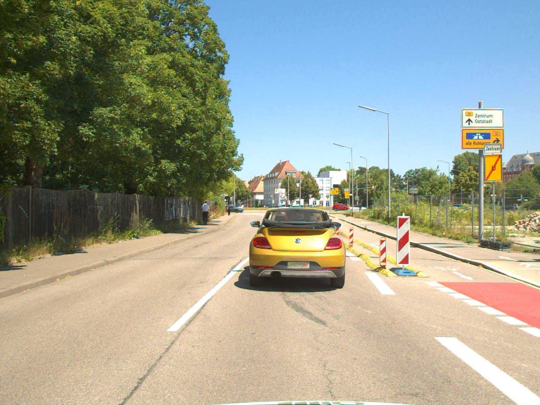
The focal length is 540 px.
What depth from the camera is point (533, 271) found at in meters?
12.7

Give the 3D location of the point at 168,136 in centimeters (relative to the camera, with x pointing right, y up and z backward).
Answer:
(-562, 345, -3036)

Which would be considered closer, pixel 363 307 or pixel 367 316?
pixel 367 316

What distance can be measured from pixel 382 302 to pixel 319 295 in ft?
3.85

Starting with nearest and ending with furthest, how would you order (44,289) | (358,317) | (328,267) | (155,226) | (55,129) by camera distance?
(358,317) → (328,267) → (44,289) → (55,129) → (155,226)

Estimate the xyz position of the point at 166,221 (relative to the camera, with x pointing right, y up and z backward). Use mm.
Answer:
(-5601, -988, -29684)

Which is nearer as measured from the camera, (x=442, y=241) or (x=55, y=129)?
(x=55, y=129)

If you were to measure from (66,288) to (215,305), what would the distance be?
13.1ft

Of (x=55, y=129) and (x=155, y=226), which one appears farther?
(x=155, y=226)

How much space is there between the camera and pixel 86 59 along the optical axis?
14.1 meters

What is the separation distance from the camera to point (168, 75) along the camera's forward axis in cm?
2272

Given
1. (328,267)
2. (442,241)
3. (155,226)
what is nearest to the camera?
(328,267)

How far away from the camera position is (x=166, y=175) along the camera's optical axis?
28.0 m

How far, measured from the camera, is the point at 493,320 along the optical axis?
7.52 m

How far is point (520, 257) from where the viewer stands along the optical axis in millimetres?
15442

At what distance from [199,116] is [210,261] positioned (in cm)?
1401

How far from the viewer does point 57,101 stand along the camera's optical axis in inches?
578

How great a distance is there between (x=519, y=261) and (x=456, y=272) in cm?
293

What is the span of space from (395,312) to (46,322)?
4.90 metres

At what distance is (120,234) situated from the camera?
2301cm

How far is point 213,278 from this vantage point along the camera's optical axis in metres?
11.5

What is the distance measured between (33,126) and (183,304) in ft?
18.7

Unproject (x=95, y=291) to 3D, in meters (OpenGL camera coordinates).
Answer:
(-3.27, -1.58, -10.38)
